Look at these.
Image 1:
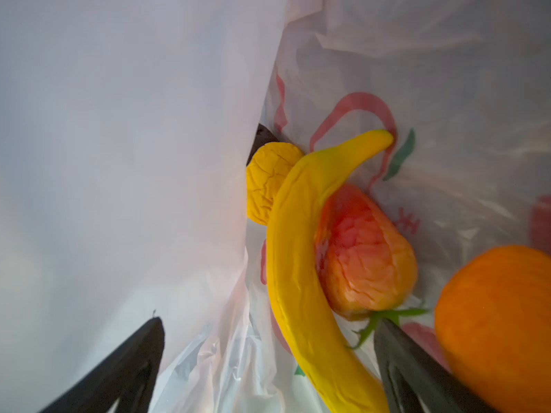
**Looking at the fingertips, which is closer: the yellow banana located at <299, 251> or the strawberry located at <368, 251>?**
The yellow banana.

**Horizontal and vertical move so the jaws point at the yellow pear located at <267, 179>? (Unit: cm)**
0.1 centimeters to the left, then 2.6 centimeters up.

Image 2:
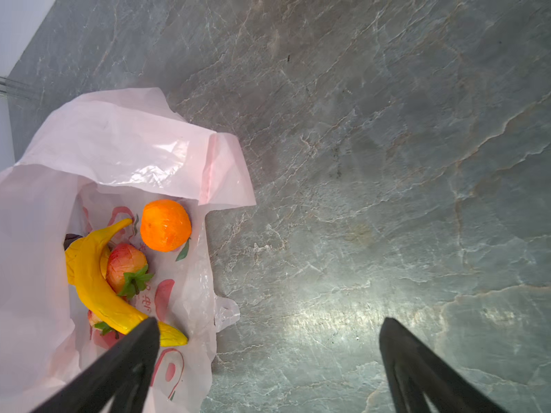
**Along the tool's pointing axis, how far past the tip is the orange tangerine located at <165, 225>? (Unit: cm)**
16.1 centimeters.

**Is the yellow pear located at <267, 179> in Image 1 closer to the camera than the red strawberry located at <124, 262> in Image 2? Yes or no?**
Yes.

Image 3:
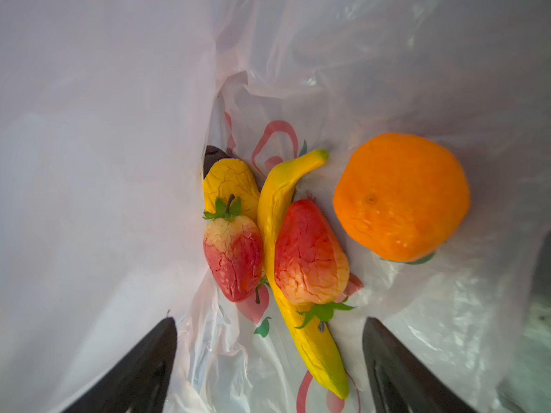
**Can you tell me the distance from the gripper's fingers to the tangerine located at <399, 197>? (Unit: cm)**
7.7 centimeters.

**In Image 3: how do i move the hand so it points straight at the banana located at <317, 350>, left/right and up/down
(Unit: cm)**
3.8 centimeters to the right, then 9.1 centimeters down.

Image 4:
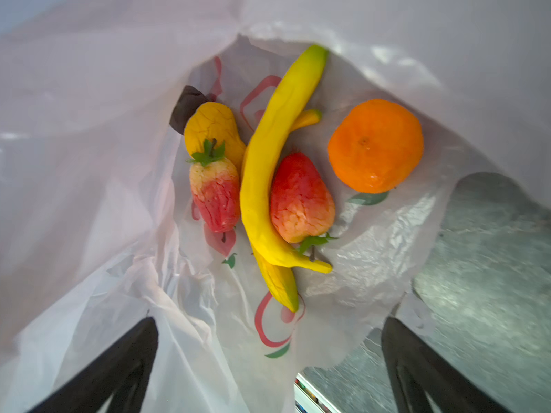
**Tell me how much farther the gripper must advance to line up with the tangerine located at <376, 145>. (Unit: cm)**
8.2 centimeters.

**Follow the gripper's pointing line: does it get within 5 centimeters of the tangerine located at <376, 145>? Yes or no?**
No.

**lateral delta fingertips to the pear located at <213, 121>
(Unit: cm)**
5.7 centimeters to the left.

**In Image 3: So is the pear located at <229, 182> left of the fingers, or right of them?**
Left.

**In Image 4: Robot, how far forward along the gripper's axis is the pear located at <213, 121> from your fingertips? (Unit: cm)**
18.4 centimeters.

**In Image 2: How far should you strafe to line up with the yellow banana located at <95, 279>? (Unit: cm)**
21.1 centimeters to the left.

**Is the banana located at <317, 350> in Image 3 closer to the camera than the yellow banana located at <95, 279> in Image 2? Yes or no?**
Yes.

